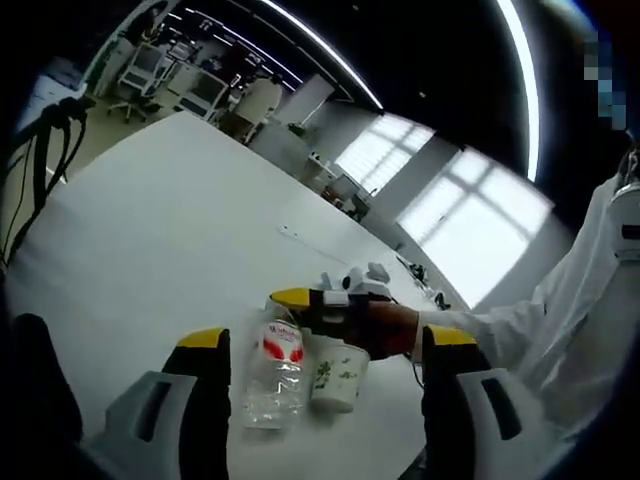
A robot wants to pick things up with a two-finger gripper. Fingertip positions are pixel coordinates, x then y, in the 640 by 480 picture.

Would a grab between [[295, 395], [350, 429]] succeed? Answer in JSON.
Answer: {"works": false, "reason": "slips"}

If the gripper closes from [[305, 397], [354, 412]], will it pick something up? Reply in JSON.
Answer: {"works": true}

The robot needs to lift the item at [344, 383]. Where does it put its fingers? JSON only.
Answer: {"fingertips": [[315, 363], [359, 390]]}

